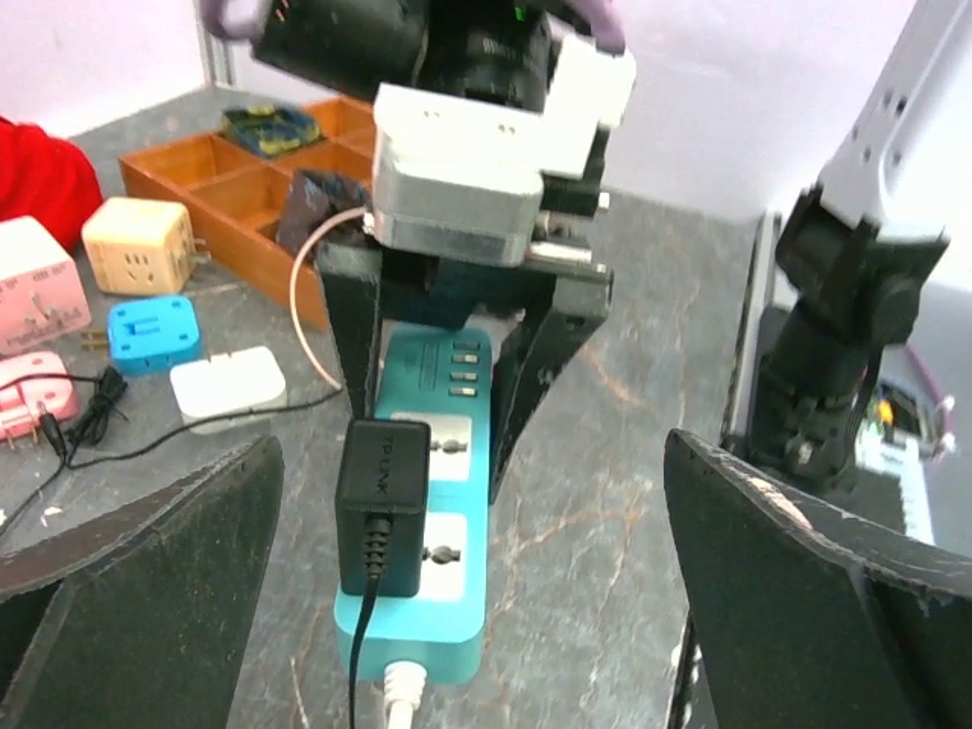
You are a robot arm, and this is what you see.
> If objects in the photo were listed from top to bottom, which of the black adapter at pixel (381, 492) or the blue plug at pixel (154, 330) would come later?
the black adapter
> Suppose the left side of the image were blacked out. Would the white plug at pixel (225, 383) be hidden?
yes
> If paint floods the photo upward from the bottom, does the blue plug at pixel (154, 330) stay clear of it longer than the black adapter?
yes
> Towing the black adapter and the white plug at pixel (225, 383) away from the lens together, is the white plug at pixel (225, 383) the trailing one?
no
> Would an on-camera flash light the blue plug at pixel (154, 330) more strongly than the teal power strip?
no
> If the photo were rotated 180 degrees, would the white plug at pixel (225, 383) be to the left or right of the teal power strip?
right
